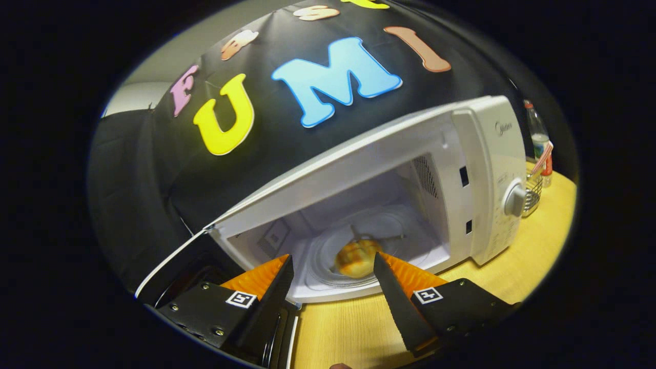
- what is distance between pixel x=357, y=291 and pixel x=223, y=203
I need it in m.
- 0.615 meters
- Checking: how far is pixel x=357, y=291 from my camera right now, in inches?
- 7.9 inches
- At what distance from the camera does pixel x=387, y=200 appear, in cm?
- 36.9 centimeters
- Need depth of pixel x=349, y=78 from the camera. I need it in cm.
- 38.2 centimeters
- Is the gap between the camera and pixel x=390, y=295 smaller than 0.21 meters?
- yes
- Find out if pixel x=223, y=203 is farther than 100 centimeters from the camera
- no
